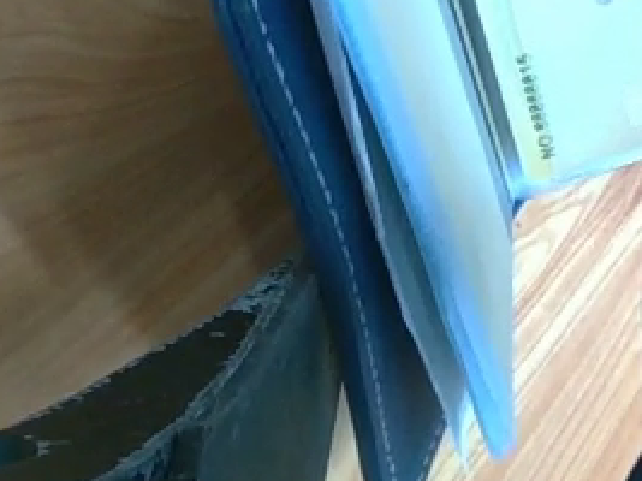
Compute the depth of the point at column 515, row 73 in camera coordinates. Answer in a sentence.
It's about 17.2cm away.
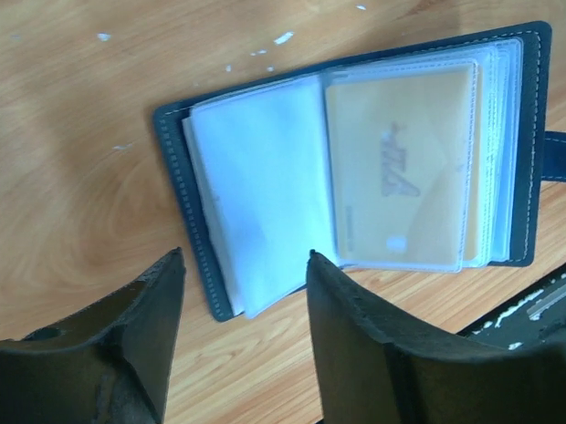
Compute the depth of the point at column 78, row 261 in camera coordinates. Answer in a sentence.
It's about 15.6cm away.
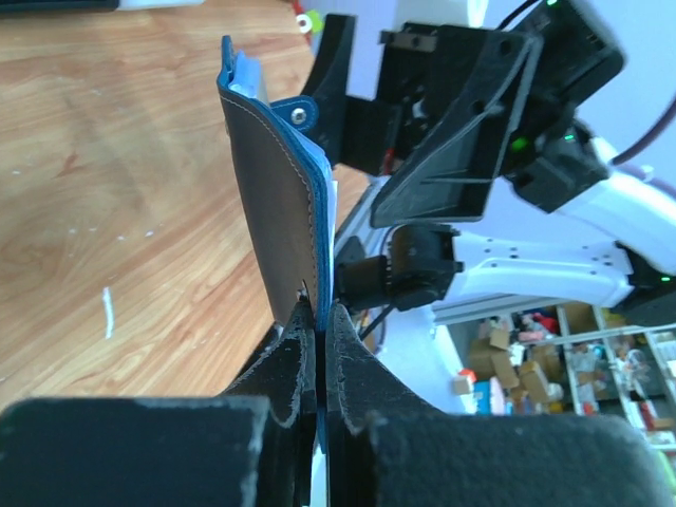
Compute the depth of the point at column 246, row 26 in camera coordinates. Answer in a sentence.
It's about 55.1cm away.
